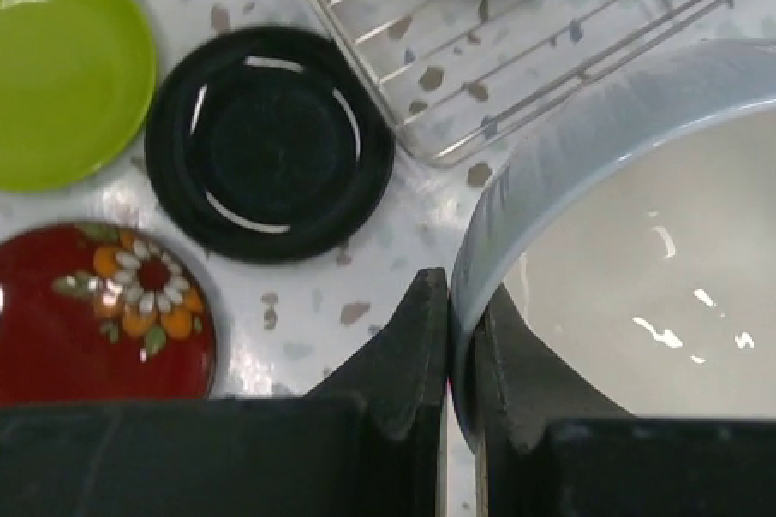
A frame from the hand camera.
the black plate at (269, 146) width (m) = 0.14
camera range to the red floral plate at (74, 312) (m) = 0.40
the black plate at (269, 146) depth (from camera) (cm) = 43
